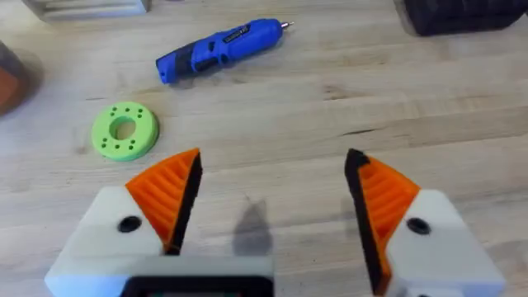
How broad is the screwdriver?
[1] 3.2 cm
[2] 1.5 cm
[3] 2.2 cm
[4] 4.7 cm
[4]
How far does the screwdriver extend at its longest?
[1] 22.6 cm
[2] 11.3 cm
[1]
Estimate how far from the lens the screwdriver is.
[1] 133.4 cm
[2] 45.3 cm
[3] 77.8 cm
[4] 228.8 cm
[2]
